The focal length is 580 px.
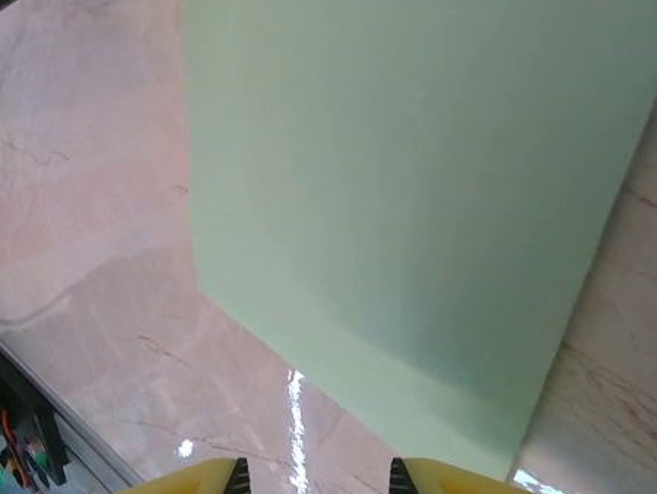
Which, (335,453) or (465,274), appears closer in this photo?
(465,274)

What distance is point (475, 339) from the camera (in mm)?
99

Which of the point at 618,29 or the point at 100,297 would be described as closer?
the point at 618,29

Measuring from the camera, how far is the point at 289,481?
162mm

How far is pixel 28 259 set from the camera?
266mm

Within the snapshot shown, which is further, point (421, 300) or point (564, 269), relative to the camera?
point (421, 300)

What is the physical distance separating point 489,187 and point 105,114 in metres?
0.119

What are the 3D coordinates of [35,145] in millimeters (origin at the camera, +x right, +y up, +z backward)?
(-108, 37, -208)

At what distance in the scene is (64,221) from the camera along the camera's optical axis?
0.214 m

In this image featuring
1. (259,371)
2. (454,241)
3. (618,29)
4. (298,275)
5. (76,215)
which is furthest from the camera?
(76,215)

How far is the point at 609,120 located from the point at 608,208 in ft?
0.037

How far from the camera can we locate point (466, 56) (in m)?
0.082

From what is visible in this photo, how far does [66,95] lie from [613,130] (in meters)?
0.159

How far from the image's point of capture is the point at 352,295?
11.7 cm

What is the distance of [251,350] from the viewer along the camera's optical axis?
15.1 centimetres

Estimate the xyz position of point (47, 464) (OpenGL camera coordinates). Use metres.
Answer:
(-0.186, -0.144, -0.366)

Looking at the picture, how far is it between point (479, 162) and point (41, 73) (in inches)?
6.16

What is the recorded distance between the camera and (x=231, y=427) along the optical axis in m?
0.177

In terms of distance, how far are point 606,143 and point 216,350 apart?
12.2 centimetres

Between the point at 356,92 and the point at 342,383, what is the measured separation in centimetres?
6.5

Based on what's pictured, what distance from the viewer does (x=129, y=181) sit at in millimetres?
166

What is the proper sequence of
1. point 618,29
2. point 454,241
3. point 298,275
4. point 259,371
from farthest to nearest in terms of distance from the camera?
point 259,371 > point 298,275 > point 454,241 > point 618,29

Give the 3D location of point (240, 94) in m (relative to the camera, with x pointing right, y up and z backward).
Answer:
(-0.018, 0.031, -0.119)
